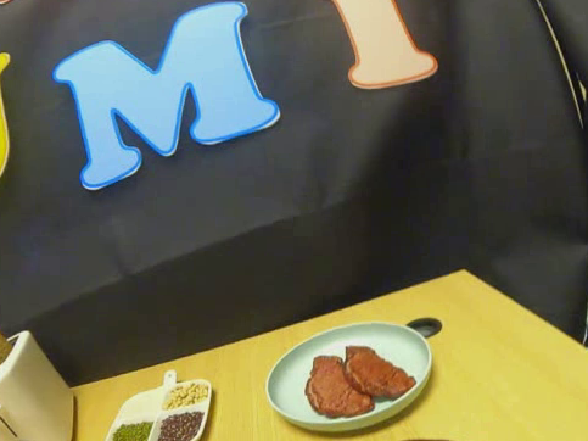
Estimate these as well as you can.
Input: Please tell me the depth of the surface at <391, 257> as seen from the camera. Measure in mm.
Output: 626 mm
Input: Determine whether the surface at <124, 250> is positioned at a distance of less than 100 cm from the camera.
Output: yes
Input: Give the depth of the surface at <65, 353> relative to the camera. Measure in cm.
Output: 62.1 cm
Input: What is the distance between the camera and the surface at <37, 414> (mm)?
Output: 398 mm
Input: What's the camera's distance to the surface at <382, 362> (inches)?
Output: 15.6 in
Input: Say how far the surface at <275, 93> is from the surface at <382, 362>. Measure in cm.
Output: 47.4 cm
